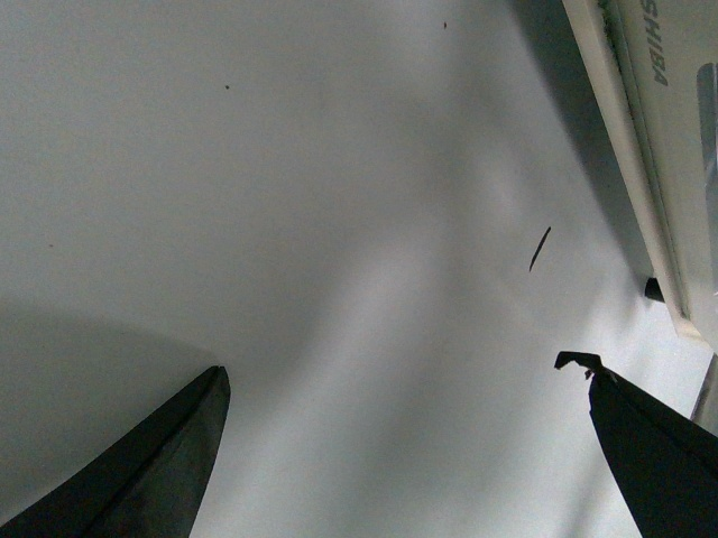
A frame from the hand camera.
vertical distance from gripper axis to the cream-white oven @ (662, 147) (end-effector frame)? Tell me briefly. 1.2in up in the wrist view.
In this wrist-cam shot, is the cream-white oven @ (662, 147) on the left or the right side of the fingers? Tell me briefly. Should be right.
